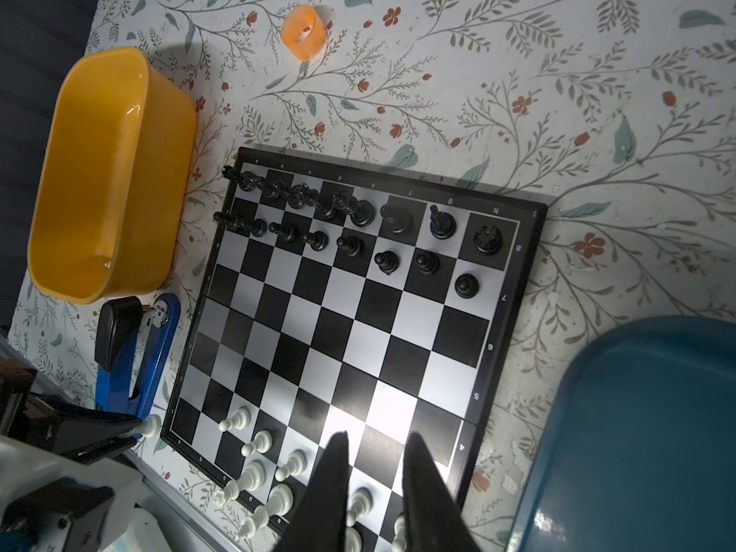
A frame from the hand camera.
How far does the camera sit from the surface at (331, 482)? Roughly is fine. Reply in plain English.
I'd estimate 73 millimeters.
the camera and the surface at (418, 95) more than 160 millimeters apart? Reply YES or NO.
YES
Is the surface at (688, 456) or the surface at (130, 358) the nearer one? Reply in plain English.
The surface at (688, 456) is nearer the lens.
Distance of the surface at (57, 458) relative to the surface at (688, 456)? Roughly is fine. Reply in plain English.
About 337 millimeters, straight-line.
